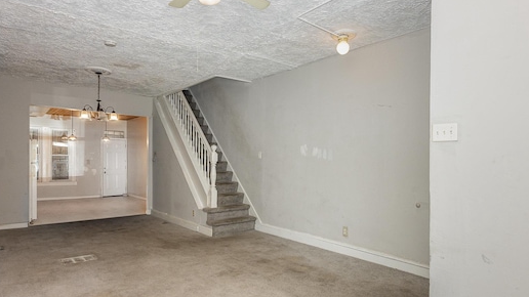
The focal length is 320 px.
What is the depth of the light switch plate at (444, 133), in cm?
210.4
